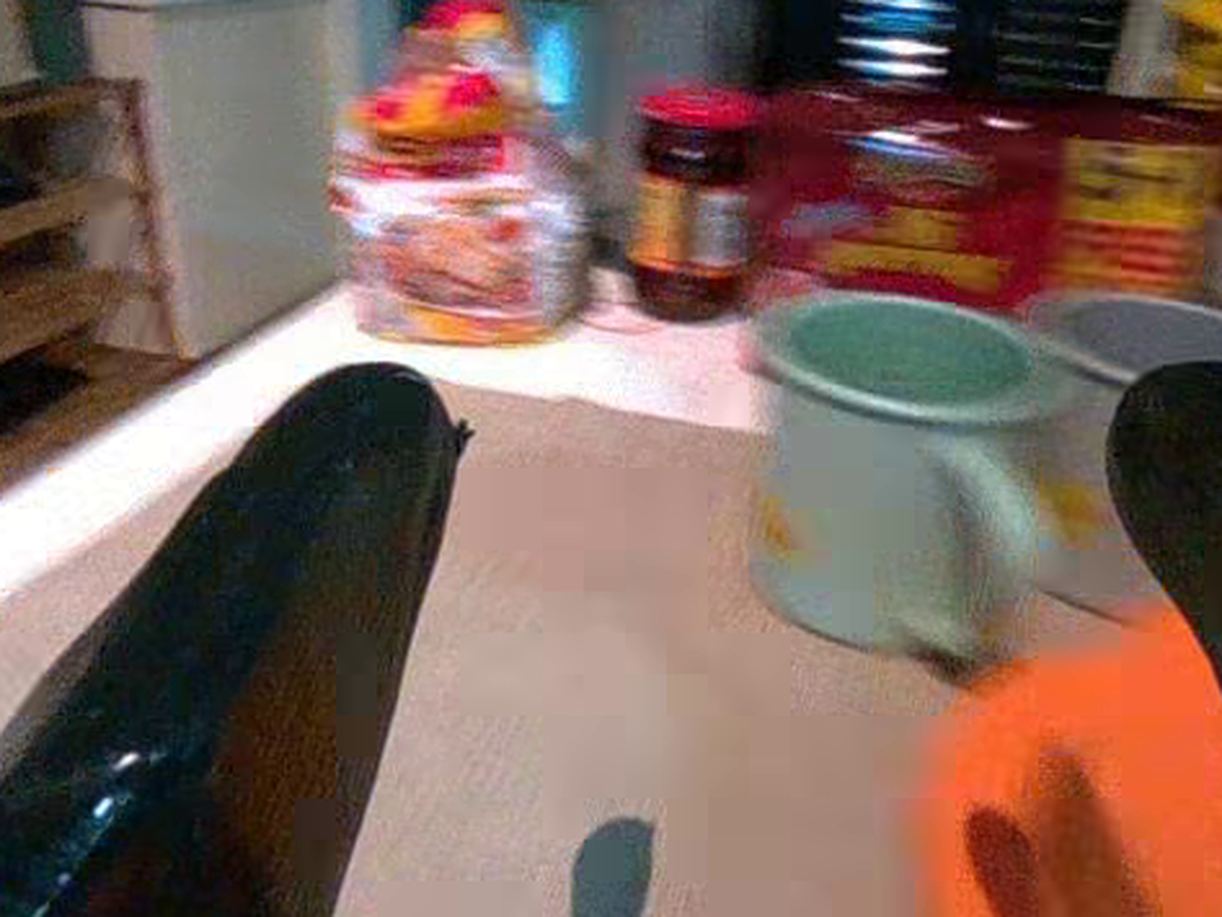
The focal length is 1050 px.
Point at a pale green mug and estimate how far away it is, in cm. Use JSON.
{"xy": [900, 525], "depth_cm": 27.4}
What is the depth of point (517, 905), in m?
0.217
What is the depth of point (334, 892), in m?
0.074
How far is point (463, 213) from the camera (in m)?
0.455
